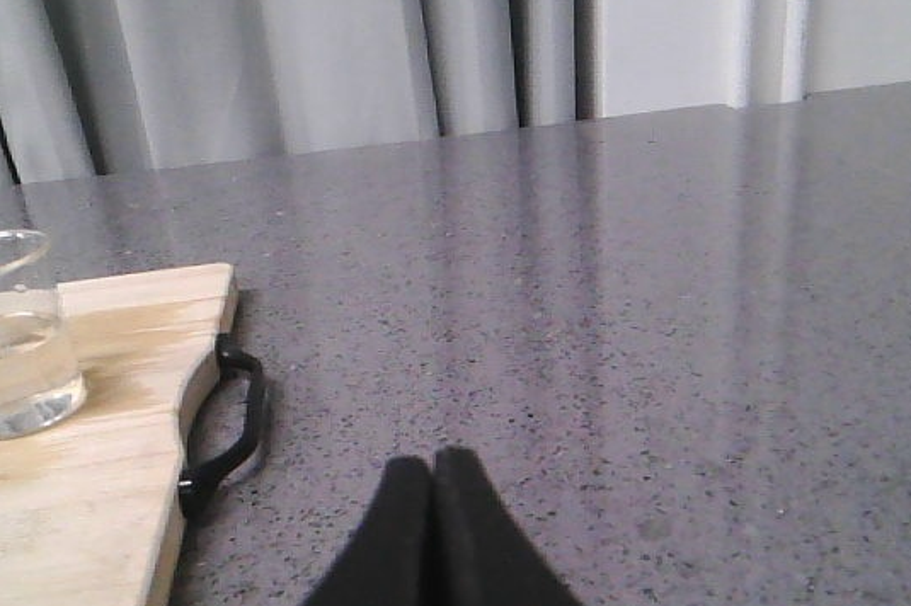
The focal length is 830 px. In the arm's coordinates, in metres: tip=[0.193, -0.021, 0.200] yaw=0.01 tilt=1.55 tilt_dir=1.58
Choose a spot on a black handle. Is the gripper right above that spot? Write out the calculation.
Black handle: at (225, 426)
Where the gripper would land: below the image
Gap right in the image ≈ -0.092 m
Gap up in the image ≈ 0.180 m
Image right, in the arm's axes = (cos(yaw), sin(yaw)) = (cos(0.01), sin(0.01)) = (1.000, 0.010)
Image up, in the arm's axes = (-sin(yaw), cos(yaw)) = (-0.010, 1.000)
Move = gap right × image right + gap up × image up = -0.092 × (1.000, 0.010) + 0.180 × (-0.010, 1.000) = (-0.094, 0.179) m
New position = tip + move = (0.193, -0.021) + (-0.094, 0.179) = (0.099, 0.158) m
Length of the move = √((-0.094)² + 0.179²) = 0.202 m
Lined up (within 0.02 m)? 0.202 ≥ 0.02, so no
